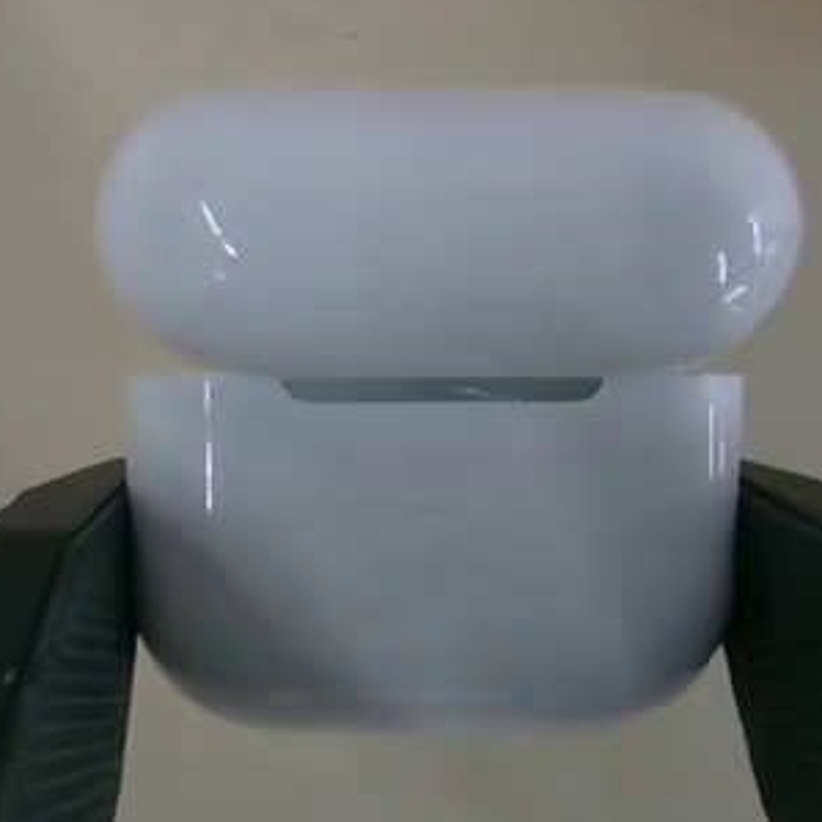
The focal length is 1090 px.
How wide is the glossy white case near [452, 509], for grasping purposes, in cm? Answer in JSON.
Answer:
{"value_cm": 4.7}
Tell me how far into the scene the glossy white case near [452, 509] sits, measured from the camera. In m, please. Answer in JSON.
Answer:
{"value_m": 0.083}
